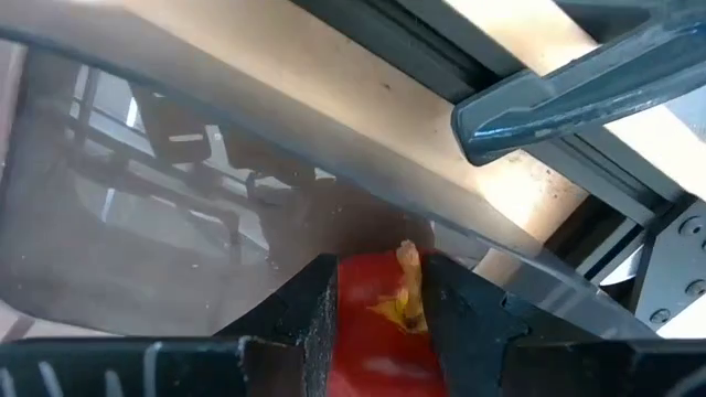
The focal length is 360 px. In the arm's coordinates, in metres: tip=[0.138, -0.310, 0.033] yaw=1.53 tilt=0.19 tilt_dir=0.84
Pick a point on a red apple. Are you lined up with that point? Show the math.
Red apple: at (370, 330)
Spot straight below the gripper: (384, 260)
Gap right in the picture ≈ -0.008 m
Gap up in the picture ≈ -0.009 m
Picture right, in the arm's axes = (cos(yaw), sin(yaw)) = (cos(1.53), sin(1.53)) = (0.041, 0.999)
Picture up, in the arm's axes = (-sin(yaw), cos(yaw)) = (-0.999, 0.041)
Move = gap right · picture right + gap up · picture up = -0.008 · (0.041, 0.999) + (-0.009) · (-0.999, 0.041) = (0.009, -0.008) m
New position = tip + move = (0.138, -0.310) + (0.009, -0.008) = (0.147, -0.318) m
Distance to move = √(0.009² + (-0.008)²) = 0.012 m
Lined up (within 0.02 m)? 0.012 < 0.02, so yes
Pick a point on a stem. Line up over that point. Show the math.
Stem: at (410, 270)
Spot straight below the gripper: (384, 260)
Gap right in the picture ≈ 0.006 m
Gap up in the picture ≈ 0.002 m
Picture right, in the arm's axes = (cos(yaw), sin(yaw)) = (cos(1.53), sin(1.53)) = (0.041, 0.999)
Picture up, in the arm's axes = (-sin(yaw), cos(yaw)) = (-0.999, 0.041)
Move = gap right · picture right + gap up · picture up = 0.006 · (0.041, 0.999) + 0.002 · (-0.999, 0.041) = (-0.002, 0.006) m
New position = tip + move = (0.138, -0.310) + (-0.002, 0.006) = (0.136, -0.304) m
Distance to move = √((-0.002)² + 0.006²) = 0.006 m
Lined up before the move (within 0.02 m)? 0.006 < 0.02, so yes
